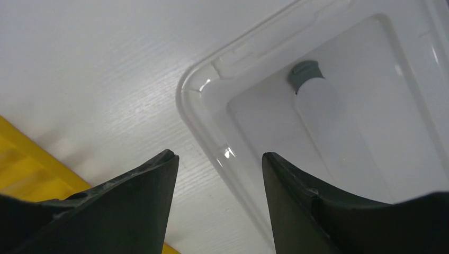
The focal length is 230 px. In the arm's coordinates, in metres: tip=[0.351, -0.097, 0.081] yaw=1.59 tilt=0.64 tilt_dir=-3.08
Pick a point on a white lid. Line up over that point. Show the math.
White lid: pixel (209, 135)
Going straight down, the gripper lands at: (222, 128)
Offset right in the picture ≈ -0.012 m
Offset up in the picture ≈ -0.008 m
Picture right, in the arm's axes = (cos(yaw), sin(yaw)) = (cos(1.59), sin(1.59)) = (-0.019, 1.000)
Picture up, in the arm's axes = (-sin(yaw), cos(yaw)) = (-1.000, -0.019)
Move = offset right × picture right + offset up × picture up = -0.012 × (-0.019, 1.000) + (-0.008) × (-1.000, -0.019) = (0.008, -0.012) m
Goal = tip + move = (0.351, -0.097) + (0.008, -0.012) = (0.359, -0.109) m
Distance to move = √(0.008² + (-0.012)²) = 0.014 m
Lined up before moving (within 0.02 m)? 0.014 < 0.02, so yes
